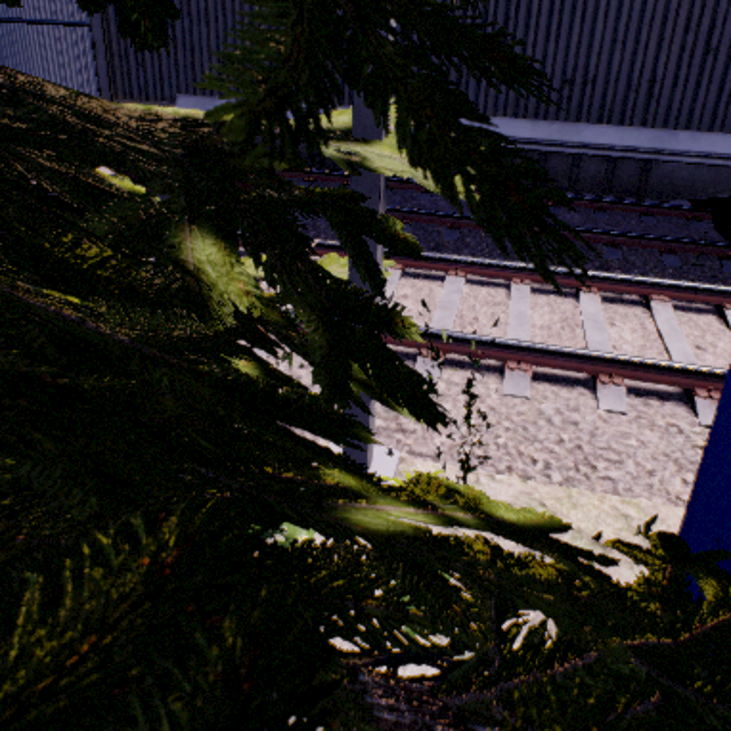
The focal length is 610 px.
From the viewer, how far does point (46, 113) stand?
1.98m

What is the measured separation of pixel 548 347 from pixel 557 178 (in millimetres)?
4066

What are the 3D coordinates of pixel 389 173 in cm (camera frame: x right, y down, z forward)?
(12, -93, 285)

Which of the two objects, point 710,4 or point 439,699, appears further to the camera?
point 710,4

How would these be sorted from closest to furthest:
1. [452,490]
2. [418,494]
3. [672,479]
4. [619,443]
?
[418,494]
[452,490]
[672,479]
[619,443]

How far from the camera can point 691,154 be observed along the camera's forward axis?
7671mm

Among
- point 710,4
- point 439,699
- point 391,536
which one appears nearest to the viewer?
point 439,699

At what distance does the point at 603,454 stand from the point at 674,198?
517 cm

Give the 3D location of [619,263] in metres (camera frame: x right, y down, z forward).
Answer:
(3.53, -1.45, 8.36)

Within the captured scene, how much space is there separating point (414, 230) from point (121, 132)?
7264 millimetres

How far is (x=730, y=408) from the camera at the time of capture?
106 inches

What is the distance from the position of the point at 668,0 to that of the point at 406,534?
8.37m

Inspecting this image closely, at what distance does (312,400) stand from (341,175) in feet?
35.4

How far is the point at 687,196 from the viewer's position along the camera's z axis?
8063mm

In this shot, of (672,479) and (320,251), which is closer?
(672,479)

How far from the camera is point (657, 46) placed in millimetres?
7374

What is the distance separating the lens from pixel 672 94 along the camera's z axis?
24.9 feet

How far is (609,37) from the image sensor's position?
7.45 m

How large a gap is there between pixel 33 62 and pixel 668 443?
17424 mm

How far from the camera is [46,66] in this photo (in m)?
15.1

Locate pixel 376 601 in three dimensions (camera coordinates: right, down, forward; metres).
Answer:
(0.02, 0.40, 1.11)

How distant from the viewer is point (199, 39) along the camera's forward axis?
8.73 m

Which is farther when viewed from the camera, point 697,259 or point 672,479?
point 697,259
